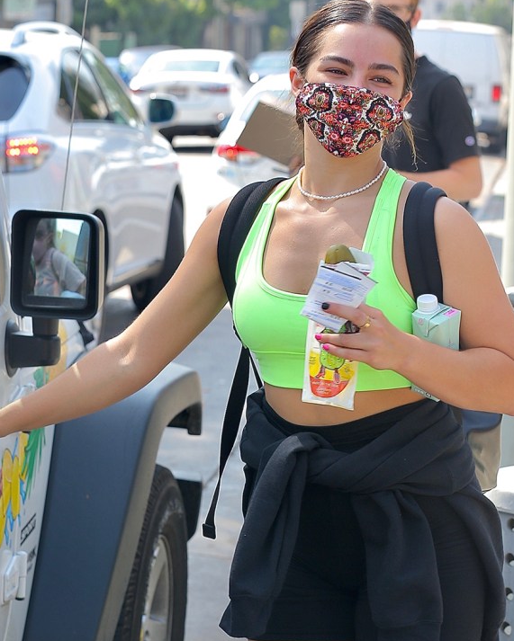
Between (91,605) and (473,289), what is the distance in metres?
1.58

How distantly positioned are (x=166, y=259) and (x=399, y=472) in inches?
610

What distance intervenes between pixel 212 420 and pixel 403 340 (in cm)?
1002

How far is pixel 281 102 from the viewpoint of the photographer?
26.7ft

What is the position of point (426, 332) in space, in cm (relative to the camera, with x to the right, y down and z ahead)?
(29, 2, 434)

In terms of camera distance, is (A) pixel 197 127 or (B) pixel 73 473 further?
(A) pixel 197 127

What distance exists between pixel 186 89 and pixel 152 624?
44093 mm

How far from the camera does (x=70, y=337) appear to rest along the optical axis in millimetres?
6760

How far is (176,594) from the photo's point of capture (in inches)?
283

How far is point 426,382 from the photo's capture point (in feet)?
14.0

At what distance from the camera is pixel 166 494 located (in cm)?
679

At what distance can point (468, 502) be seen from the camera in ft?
15.3

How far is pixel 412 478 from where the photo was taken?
14.8 ft

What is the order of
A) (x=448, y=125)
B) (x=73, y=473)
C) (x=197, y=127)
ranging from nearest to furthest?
(x=73, y=473), (x=448, y=125), (x=197, y=127)

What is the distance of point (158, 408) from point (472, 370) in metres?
2.05

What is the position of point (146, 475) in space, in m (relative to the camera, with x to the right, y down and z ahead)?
(-0.26, 0.37, 6.04)

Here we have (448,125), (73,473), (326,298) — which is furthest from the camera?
(448,125)

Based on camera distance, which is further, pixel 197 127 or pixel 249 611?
pixel 197 127

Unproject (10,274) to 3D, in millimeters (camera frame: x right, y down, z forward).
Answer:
(-530, -99, 5479)

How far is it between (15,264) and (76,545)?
0.89 meters

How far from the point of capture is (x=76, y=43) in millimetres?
16679

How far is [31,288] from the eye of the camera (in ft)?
17.4

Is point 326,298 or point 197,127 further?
point 197,127
